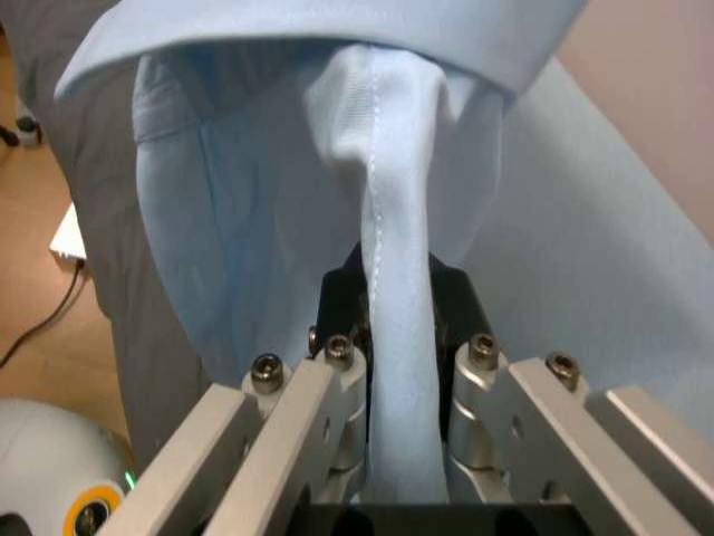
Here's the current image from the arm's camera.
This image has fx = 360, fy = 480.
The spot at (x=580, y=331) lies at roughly 53.2 cm from the camera.
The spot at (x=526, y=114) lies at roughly 60.0 cm from the camera.
